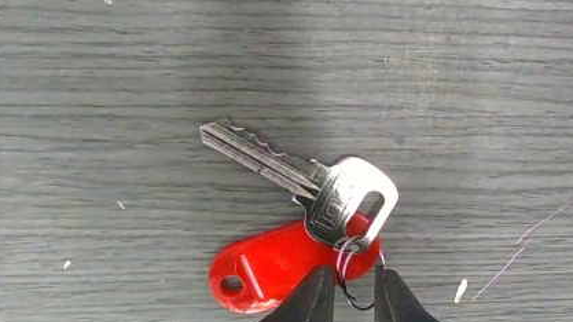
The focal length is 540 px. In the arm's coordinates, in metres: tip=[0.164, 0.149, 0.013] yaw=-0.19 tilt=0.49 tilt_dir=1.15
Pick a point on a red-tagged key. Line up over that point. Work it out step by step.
Red-tagged key: at (256, 271)
Where the gripper would land: (352, 278)
Error right in the image ≈ -0.026 m
Error up in the image ≈ 0.005 m
Image right, in the arm's axes = (cos(yaw), sin(yaw)) = (cos(-0.19), sin(-0.19)) = (0.982, -0.189)
Image up, in the arm's axes = (-sin(yaw), cos(yaw)) = (0.189, 0.982)
Move = error right × image right + error up × image up = -0.026 × (0.982, -0.189) + 0.005 × (0.189, 0.982) = (-0.025, 0.010) m
Target = tip + move = (0.164, 0.149) + (-0.025, 0.010) = (0.139, 0.159) m
Length of the move = √((-0.025)² + 0.010²) = 0.027 m
Lined up to begin with (within 0.02 m)? 0.027 ≥ 0.02, so no
